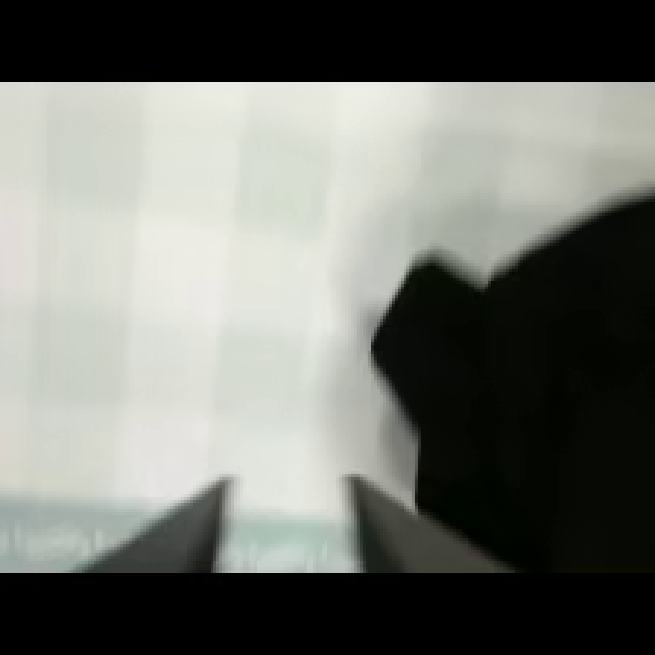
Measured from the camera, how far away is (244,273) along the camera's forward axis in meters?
0.308

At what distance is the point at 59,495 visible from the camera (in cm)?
31.1

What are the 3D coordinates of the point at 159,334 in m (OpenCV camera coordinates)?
(-0.057, -0.013, 0.307)

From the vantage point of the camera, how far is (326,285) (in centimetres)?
31.6

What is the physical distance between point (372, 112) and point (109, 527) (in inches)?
8.96

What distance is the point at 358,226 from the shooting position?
12.35 inches

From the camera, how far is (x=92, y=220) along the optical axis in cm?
29.3

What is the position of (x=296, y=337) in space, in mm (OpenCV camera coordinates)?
(6, -12, 318)

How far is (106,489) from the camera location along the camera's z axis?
31.5 centimetres

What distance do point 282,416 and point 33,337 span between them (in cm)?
11.9

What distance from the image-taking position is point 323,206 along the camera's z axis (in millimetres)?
309

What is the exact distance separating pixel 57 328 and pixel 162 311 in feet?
0.154

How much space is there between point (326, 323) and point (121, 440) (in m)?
0.111

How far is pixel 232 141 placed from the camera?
29.6cm

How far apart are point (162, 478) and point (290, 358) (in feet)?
0.274

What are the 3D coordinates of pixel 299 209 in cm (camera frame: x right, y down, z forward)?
(0.7, -7.1, 30.7)

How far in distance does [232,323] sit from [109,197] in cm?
7.7

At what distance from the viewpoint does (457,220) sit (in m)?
0.320
